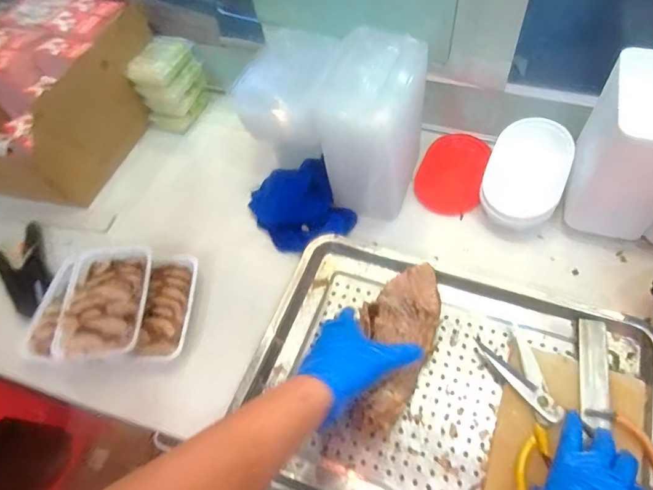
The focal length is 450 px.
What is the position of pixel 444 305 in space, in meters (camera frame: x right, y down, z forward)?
(0.164, 0.084, 0.605)

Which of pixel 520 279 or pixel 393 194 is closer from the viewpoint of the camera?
pixel 520 279

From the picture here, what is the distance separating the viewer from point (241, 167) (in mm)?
796

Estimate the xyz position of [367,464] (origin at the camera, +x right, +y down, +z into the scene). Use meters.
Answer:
(0.049, 0.257, 0.520)

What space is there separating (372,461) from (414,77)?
499mm

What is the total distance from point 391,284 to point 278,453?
10.43 inches

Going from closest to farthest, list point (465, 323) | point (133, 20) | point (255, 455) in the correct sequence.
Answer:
point (255, 455), point (465, 323), point (133, 20)

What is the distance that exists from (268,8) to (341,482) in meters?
0.718

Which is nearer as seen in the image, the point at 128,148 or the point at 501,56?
the point at 501,56

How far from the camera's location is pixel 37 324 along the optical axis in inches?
26.02

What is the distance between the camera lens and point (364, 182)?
2.290ft

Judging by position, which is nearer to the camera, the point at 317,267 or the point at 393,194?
the point at 317,267

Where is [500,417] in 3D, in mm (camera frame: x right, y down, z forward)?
(210, 208, 520)

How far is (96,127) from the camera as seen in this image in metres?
0.789

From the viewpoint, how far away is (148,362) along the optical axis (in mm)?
624

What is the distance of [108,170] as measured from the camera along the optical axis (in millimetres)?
837

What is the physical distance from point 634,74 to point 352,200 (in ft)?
1.379

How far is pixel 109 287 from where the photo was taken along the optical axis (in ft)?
2.131

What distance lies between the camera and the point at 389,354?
0.442 metres

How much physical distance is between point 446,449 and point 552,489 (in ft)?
0.472

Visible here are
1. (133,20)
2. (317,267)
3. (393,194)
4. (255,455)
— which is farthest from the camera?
(133,20)

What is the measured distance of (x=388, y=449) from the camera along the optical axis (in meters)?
0.524

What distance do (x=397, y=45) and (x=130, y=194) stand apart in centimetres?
50.8
